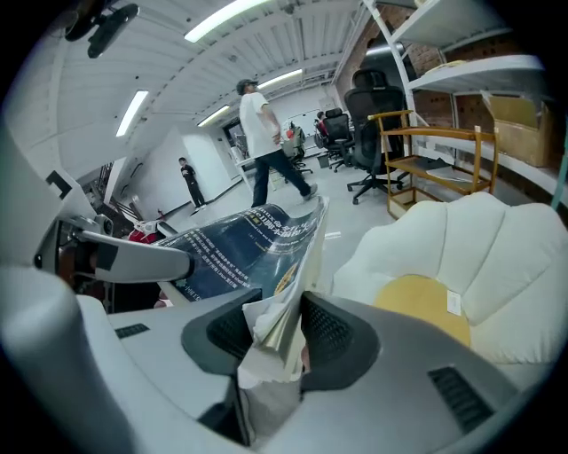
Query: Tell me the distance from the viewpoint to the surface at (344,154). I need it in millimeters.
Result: About 1161 millimeters.
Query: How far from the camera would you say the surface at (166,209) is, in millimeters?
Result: About 4285 millimeters.
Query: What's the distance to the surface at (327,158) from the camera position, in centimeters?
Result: About 272.5 centimeters.
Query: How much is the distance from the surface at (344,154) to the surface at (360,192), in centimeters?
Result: About 41.1 centimeters.
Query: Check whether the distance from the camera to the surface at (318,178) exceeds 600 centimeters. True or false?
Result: False.
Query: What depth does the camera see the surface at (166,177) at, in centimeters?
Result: About 362.6 centimeters.
